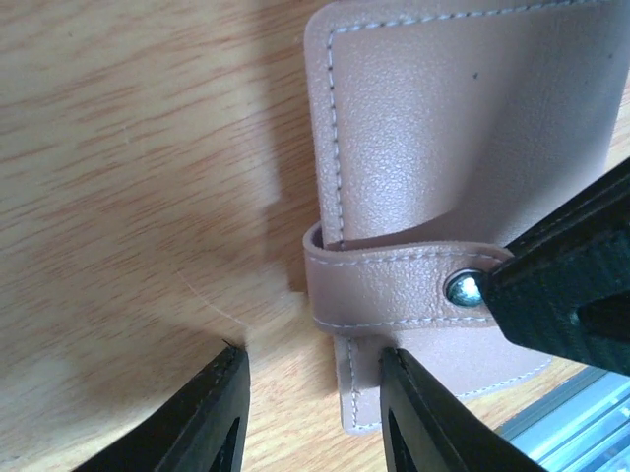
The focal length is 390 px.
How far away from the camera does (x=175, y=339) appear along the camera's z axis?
0.09m

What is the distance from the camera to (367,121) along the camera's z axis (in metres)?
0.07

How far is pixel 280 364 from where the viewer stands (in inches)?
4.03

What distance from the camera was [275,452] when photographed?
0.12m

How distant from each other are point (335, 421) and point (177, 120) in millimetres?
101

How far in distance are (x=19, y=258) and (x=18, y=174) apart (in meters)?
0.01

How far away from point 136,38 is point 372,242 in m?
0.06

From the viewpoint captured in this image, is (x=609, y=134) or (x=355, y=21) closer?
(x=355, y=21)

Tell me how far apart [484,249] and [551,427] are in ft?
0.61

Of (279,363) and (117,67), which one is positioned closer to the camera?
(117,67)

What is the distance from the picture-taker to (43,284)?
2.78 inches

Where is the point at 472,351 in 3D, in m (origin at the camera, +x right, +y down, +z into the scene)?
(0.043, 0.032, 0.103)

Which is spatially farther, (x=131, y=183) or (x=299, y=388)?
(x=299, y=388)

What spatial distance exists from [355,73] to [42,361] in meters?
0.08

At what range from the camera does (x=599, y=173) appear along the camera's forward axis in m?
0.09

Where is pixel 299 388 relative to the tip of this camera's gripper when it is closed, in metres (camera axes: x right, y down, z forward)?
(-0.004, 0.010, 0.014)

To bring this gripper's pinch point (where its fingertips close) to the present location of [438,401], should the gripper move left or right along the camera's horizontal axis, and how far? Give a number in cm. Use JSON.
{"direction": "right", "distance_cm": 2.1}

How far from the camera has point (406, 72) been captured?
6.5 cm

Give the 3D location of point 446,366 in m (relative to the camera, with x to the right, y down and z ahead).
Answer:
(0.036, 0.036, 0.103)

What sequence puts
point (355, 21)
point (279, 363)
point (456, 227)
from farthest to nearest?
point (279, 363) > point (456, 227) > point (355, 21)

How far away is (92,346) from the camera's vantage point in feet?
0.26

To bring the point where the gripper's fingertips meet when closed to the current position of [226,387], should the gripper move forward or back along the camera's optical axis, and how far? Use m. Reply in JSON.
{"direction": "back", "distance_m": 0.018}

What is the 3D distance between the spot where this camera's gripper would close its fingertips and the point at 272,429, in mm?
31

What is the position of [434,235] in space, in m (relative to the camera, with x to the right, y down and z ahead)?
(0.026, 0.000, 0.081)

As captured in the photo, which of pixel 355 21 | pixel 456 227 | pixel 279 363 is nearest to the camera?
pixel 355 21

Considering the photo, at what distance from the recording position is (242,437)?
0.09 metres

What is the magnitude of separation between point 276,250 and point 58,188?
43 mm
